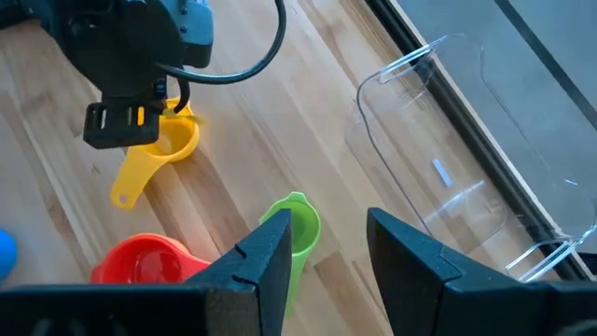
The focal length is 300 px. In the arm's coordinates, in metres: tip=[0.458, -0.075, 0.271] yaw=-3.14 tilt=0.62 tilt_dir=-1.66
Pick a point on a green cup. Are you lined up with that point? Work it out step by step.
Green cup: pixel (305, 223)
Spot straight below the gripper: (298, 239)
Offset right in the picture ≈ 0.007 m
Offset up in the picture ≈ 0.018 m
Picture right, in the arm's axes = (cos(yaw), sin(yaw)) = (cos(-3.14), sin(-3.14)) = (-1.000, -0.002)
Picture up, in the arm's axes = (-sin(yaw), cos(yaw)) = (0.002, -1.000)
Move = offset right × picture right + offset up × picture up = 0.007 × (-1.000, -0.002) + 0.018 × (0.002, -1.000) = (-0.007, -0.018) m
Target = tip + move = (0.458, -0.075) + (-0.007, -0.018) = (0.451, -0.093) m
Length of the move = √((-0.007)² + (-0.018)²) = 0.019 m
Lined up (within 0.02 m)? 0.019 < 0.02, so yes
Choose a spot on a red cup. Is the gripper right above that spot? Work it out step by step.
Red cup: pixel (150, 259)
Spot straight below the gripper: (298, 239)
Offset right in the picture ≈ -0.169 m
Offset up in the picture ≈ -0.024 m
Picture right, in the arm's axes = (cos(yaw), sin(yaw)) = (cos(-3.14), sin(-3.14)) = (-1.000, -0.002)
Picture up, in the arm's axes = (-sin(yaw), cos(yaw)) = (0.002, -1.000)
Move = offset right × picture right + offset up × picture up = -0.169 × (-1.000, -0.002) + (-0.024) × (0.002, -1.000) = (0.169, 0.024) m
Target = tip + move = (0.458, -0.075) + (0.169, 0.024) = (0.627, -0.051) m
Length of the move = √(0.169² + 0.024²) = 0.171 m
Lined up (within 0.02 m)? 0.171 ≥ 0.02, so no
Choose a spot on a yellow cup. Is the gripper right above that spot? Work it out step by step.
Yellow cup: pixel (147, 157)
Spot straight below the gripper: (298, 239)
Offset right in the picture ≈ -0.168 m
Offset up in the picture ≈ 0.084 m
Picture right, in the arm's axes = (cos(yaw), sin(yaw)) = (cos(-3.14), sin(-3.14)) = (-1.000, -0.002)
Picture up, in the arm's axes = (-sin(yaw), cos(yaw)) = (0.002, -1.000)
Move = offset right × picture right + offset up × picture up = -0.168 × (-1.000, -0.002) + 0.084 × (0.002, -1.000) = (0.168, -0.084) m
Target = tip + move = (0.458, -0.075) + (0.168, -0.084) = (0.626, -0.159) m
Length of the move = √(0.168² + (-0.084)²) = 0.188 m
Lined up (within 0.02 m)? 0.188 ≥ 0.02, so no
